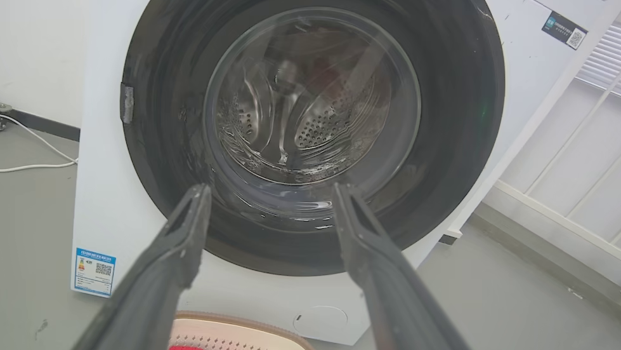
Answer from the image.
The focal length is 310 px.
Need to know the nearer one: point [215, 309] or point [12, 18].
point [215, 309]
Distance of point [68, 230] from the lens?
about 68.7 cm
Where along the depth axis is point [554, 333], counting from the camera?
about 115.1 cm
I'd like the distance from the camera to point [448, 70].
about 40.3 cm
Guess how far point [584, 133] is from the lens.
about 157.2 cm
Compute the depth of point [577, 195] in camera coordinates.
about 163.1 cm
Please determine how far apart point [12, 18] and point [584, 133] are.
about 232.0 cm
